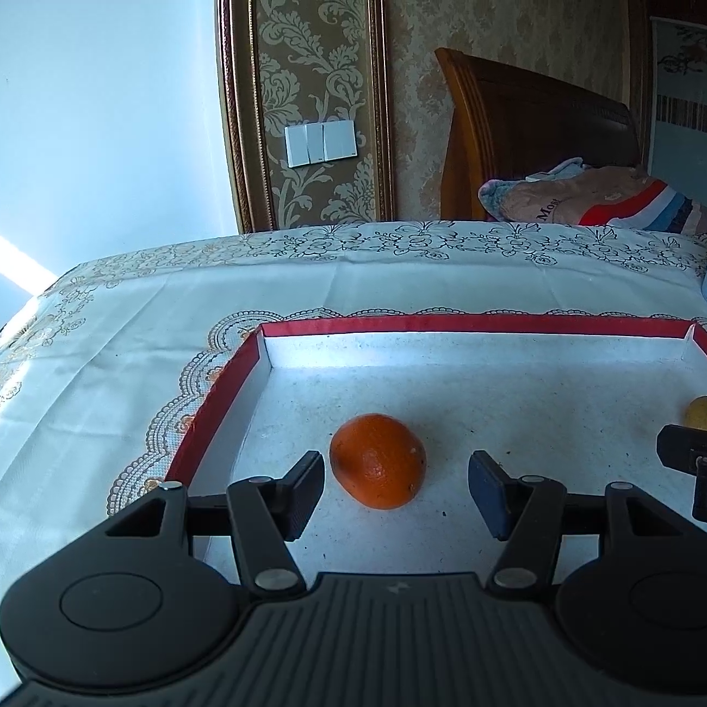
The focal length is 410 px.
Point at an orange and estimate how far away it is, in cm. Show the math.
Pixel: (375, 457)
Endpoints: (342, 425), (414, 496)
Span in the image = √((414 − 342)² + (496 − 425)²) = 101 px
True span ≈ 4.3 cm
Distance from the camera = focal length × true span ÷ span in the image = 410 × 4.3 ÷ 101 = 17.5 cm
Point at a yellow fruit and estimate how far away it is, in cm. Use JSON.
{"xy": [705, 413], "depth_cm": 18.2}
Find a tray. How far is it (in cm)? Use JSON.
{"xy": [569, 398], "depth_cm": 23.1}
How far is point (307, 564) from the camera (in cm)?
15.6
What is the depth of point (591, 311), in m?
0.33
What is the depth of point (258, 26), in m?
0.55
